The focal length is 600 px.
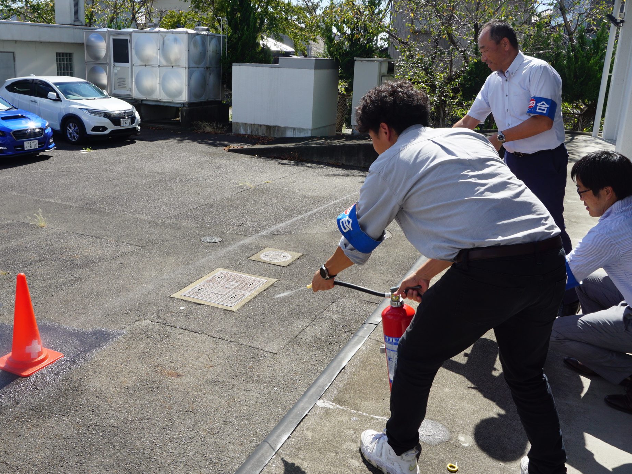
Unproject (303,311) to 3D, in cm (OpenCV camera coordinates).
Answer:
(-11, 65, 524)

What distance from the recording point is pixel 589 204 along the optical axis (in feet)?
11.0

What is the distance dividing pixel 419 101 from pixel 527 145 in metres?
2.04

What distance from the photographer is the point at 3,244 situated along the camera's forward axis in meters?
6.80

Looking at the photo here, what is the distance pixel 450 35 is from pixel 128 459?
50.7 feet

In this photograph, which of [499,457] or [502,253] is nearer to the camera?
[502,253]

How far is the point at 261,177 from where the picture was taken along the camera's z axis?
11335 millimetres

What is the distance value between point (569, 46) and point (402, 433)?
16.8 m

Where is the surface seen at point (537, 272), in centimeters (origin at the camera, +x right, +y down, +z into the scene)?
(87, 14, 239)

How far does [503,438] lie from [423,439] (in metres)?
0.42

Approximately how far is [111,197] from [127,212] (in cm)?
106

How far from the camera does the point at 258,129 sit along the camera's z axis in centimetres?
1750

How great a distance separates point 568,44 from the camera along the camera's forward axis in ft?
57.8

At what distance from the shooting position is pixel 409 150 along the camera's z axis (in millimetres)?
2462

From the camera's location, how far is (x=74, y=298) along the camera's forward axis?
17.5 ft

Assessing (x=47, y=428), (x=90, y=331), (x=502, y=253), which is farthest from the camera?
(x=90, y=331)

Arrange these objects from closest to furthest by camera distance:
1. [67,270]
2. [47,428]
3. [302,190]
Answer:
[47,428] → [67,270] → [302,190]

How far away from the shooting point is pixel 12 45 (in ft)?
58.6

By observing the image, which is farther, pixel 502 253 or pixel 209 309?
pixel 209 309

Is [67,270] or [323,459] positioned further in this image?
[67,270]

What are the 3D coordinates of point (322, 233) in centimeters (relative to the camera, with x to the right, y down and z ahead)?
(8, -5, 771)

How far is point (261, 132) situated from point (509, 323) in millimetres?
15500

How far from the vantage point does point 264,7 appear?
2020 cm
